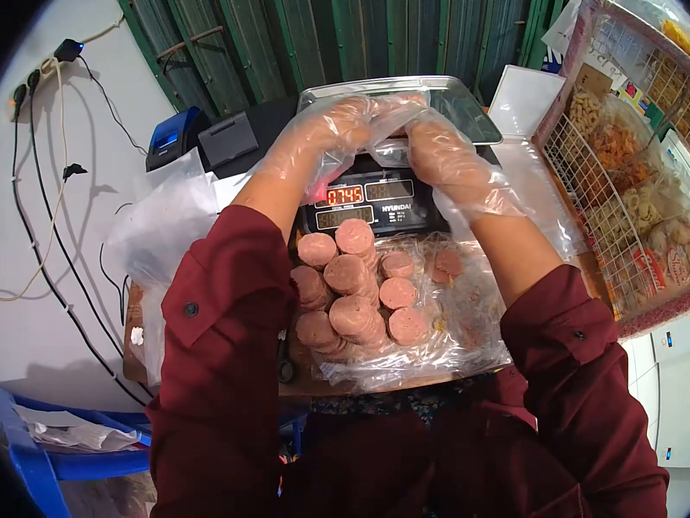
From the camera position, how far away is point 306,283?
281 millimetres

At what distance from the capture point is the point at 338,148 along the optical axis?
267mm

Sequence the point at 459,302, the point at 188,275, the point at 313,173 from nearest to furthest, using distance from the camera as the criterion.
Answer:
the point at 188,275, the point at 313,173, the point at 459,302

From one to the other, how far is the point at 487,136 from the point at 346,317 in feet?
1.118

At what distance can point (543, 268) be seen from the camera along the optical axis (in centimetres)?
18.5

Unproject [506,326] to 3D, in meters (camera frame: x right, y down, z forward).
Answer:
(0.158, 0.066, 0.221)

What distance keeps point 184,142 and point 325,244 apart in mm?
345

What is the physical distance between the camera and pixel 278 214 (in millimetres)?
224

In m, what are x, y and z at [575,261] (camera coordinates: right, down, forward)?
(0.399, 0.003, 0.333)

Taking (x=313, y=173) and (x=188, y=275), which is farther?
(x=313, y=173)

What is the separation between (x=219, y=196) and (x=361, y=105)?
0.212m

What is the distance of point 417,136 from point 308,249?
0.178 m

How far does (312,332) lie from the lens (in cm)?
27.7

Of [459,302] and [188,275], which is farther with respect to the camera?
[459,302]

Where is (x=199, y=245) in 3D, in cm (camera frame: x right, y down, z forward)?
(-12.0, -1.2, 19.5)

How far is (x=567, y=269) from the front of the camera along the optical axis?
0.177 m

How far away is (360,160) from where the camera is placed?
0.389 metres

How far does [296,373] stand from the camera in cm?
34.6

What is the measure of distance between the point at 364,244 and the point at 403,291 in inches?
3.33

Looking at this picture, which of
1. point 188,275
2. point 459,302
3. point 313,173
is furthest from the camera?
point 459,302

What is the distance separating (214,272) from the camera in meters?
0.175

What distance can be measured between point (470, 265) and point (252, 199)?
31.7 centimetres
